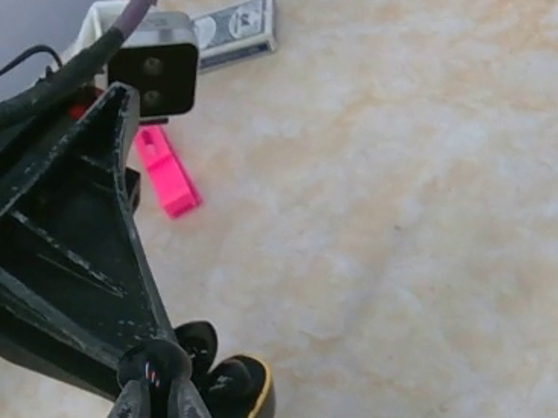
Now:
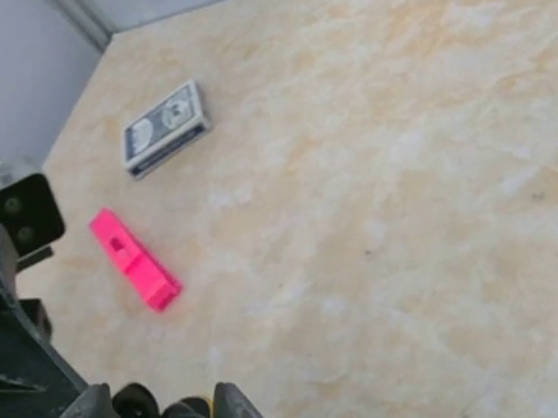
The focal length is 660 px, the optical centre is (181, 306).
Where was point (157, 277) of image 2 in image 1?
[181, 184]
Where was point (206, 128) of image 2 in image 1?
[270, 48]
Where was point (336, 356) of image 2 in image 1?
[337, 316]
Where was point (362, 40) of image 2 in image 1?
[456, 12]
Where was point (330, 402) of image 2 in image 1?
[318, 357]
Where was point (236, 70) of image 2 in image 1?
out of view
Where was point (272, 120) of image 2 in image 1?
[340, 64]
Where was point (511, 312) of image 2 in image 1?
[516, 328]
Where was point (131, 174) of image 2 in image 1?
hidden
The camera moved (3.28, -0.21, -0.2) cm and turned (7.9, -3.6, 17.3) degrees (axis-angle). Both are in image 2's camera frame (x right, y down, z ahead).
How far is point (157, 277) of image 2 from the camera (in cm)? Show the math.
Same point in image 1: (181, 184)
Lens distortion: small
Corrected for the turn = (181, 184) rotated by (-7.9, 3.6, -17.3) degrees = (199, 274)
Disparity in x = 199 − 157 = 42 px
Pixels from centre = 199 − 181 = 18 px
Depth = (focal length × move right − pixels from centre × move ahead) ÷ disparity = (660 × 3.28 − 18 × (-0.2)) ÷ 42 = (2164.8 − (-3.6)) ÷ 42 = 2168.4 ÷ 42 = 51.6 cm
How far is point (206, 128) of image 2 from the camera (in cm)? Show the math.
Same point in image 1: (270, 48)
Lens distortion: small
Corrected for the turn = (270, 48) rotated by (-7.9, 3.6, -17.3) degrees = (242, 126)
Disparity in x = 242 − 206 = 36 px
Pixels from centre = 242 − 181 = 61 px
Depth = (focal length × move right − pixels from centre × move ahead) ÷ disparity = (660 × 3.28 − 61 × (-0.2)) ÷ 36 = (2164.8 − (-12.2)) ÷ 36 = 2177 ÷ 36 = 60.5 cm
